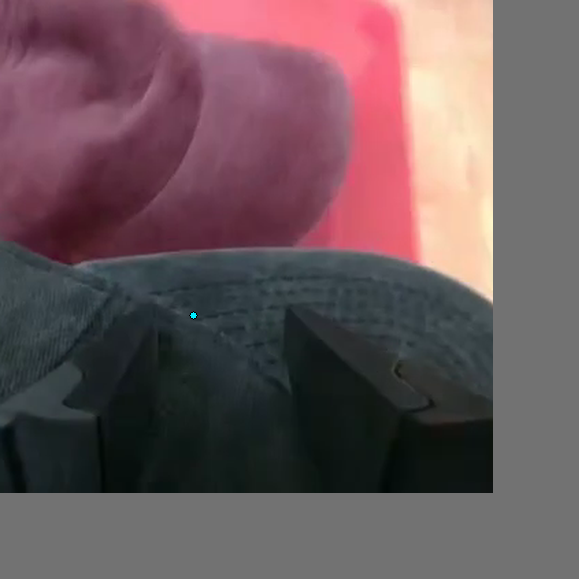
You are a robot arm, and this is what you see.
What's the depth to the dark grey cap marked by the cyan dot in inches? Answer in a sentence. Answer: Its depth is about 4.1in.
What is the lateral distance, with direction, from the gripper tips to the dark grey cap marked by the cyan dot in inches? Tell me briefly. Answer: 0.3in left or so.
